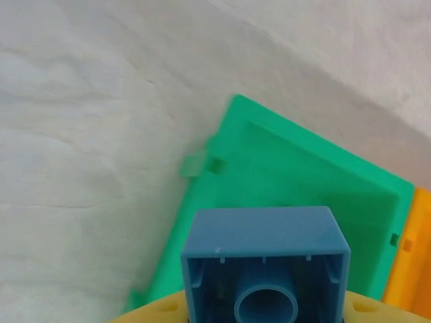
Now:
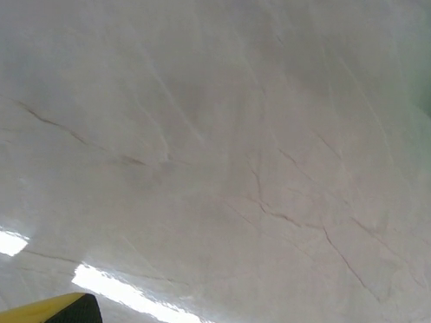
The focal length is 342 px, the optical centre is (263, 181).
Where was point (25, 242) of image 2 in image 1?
out of view
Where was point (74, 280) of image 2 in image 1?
out of view
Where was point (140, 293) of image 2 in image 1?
out of view
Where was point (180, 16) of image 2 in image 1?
out of view
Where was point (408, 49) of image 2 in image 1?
[46, 319]
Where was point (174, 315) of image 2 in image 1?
out of view
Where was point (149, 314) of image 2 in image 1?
out of view
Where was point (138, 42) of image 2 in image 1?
out of view
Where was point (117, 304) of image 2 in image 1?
out of view
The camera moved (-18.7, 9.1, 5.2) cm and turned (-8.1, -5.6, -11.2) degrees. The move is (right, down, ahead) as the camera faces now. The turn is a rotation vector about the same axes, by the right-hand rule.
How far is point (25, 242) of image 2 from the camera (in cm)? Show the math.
Same point in image 1: out of view, so can't triangulate
Depth ≈ 13.6 cm
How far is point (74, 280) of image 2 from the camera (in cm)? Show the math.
Same point in image 1: out of view, so can't triangulate
Depth ≈ 14.4 cm
